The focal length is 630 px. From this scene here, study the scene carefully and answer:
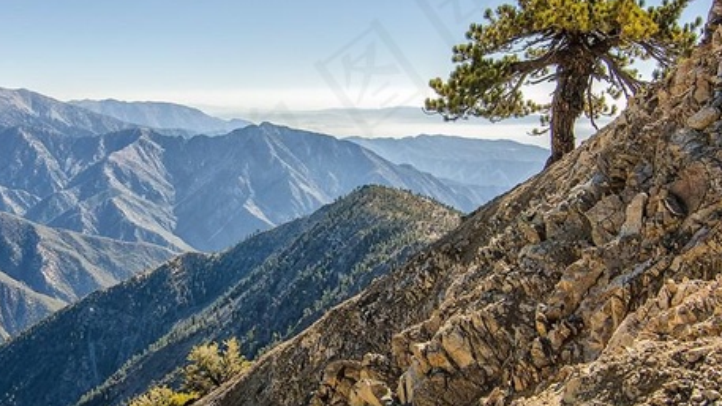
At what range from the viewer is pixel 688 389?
26.9 feet

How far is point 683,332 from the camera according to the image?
9.53 meters

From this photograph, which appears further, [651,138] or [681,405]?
[651,138]

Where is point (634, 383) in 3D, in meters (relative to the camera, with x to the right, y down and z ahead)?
(3.78, 2.51, 8.91)

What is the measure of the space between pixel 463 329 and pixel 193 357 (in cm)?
4260

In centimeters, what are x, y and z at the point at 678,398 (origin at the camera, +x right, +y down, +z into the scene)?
(399, 248, 812)

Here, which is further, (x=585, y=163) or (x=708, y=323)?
(x=585, y=163)

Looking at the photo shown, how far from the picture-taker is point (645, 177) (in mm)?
15897

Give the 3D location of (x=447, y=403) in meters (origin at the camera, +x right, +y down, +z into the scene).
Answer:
(1.96, 4.57, 14.33)

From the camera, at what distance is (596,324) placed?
41.9 ft

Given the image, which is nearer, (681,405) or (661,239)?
(681,405)

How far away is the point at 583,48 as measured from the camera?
1121 inches

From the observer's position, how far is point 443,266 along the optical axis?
23712mm

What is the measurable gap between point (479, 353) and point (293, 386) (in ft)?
40.4

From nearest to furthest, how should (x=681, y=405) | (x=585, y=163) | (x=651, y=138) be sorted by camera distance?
(x=681, y=405), (x=651, y=138), (x=585, y=163)

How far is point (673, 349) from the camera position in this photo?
8.98m

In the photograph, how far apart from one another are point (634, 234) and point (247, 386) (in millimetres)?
21342

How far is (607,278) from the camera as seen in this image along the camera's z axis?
13957 millimetres

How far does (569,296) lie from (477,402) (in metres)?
3.12

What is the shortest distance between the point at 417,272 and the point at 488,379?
10421mm

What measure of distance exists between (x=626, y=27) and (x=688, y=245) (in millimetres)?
15368

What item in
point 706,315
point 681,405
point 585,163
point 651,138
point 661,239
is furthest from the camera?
point 585,163

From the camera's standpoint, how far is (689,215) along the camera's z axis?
13.7 meters
